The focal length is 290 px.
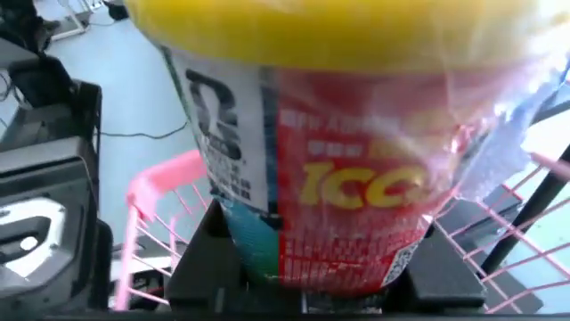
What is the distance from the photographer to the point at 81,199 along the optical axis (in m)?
0.429

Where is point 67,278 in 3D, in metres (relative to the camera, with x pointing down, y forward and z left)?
(0.143, 0.344, 0.262)

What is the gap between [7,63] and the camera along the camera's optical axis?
1.579ft

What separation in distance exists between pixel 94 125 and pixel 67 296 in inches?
12.69

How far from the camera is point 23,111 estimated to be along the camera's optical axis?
0.528 metres

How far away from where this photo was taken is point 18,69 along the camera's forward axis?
0.490 m

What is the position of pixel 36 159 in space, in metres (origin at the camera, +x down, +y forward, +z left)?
(-0.001, 0.454, 0.393)

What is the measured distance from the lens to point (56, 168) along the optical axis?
0.455m

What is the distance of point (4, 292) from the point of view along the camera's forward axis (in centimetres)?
32.7

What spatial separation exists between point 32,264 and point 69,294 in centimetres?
6.4

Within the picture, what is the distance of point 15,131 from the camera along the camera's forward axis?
0.503m

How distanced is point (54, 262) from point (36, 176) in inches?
6.80

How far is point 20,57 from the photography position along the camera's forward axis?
482 mm

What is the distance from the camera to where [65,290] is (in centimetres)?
33.5

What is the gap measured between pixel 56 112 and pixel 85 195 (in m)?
0.212

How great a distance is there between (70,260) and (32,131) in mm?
291

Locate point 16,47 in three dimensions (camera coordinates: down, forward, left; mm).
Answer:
(-184, 472, 441)
